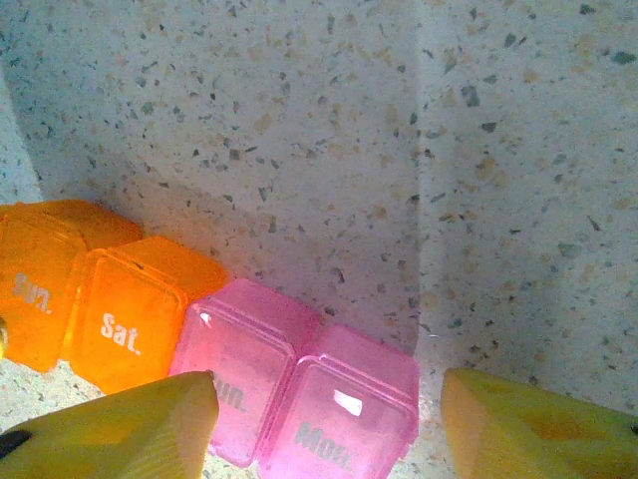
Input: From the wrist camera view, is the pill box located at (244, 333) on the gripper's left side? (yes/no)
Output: yes
